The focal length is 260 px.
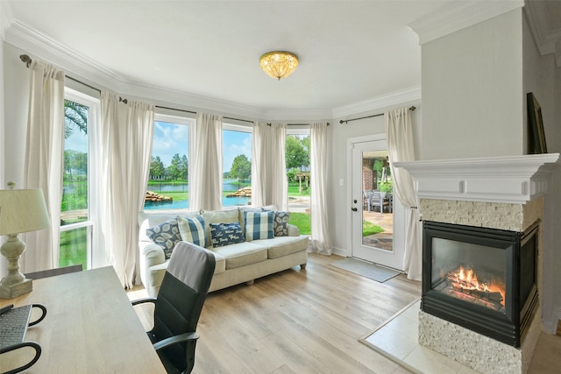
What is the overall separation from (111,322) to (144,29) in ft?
7.33

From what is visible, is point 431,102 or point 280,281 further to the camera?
point 280,281

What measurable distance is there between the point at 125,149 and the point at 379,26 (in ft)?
10.3

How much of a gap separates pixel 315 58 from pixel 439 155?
1.55 metres

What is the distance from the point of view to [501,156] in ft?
5.62

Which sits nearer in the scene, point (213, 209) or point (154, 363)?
point (154, 363)

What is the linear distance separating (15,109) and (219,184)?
2425mm

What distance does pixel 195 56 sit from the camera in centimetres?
265

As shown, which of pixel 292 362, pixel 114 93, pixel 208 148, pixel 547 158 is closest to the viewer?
pixel 547 158

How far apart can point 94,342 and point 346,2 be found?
2.42 metres

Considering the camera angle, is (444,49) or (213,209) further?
(213,209)

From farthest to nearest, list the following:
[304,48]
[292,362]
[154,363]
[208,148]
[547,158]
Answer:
[208,148]
[304,48]
[292,362]
[547,158]
[154,363]

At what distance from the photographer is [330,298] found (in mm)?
3031

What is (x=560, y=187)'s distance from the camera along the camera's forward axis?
236cm

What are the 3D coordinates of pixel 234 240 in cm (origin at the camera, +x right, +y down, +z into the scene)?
(-65, 76, 368)

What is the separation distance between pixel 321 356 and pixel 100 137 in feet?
10.9

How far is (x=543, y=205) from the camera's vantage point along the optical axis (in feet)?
7.29

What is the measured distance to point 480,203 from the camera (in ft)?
5.99

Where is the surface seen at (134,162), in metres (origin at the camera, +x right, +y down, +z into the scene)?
(-1.92, -0.32, 3.40)

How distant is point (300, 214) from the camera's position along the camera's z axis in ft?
16.6

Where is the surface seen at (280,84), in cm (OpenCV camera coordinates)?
(1, -138, 348)

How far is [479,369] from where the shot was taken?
72.4 inches

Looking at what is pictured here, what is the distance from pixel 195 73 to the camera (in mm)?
3070
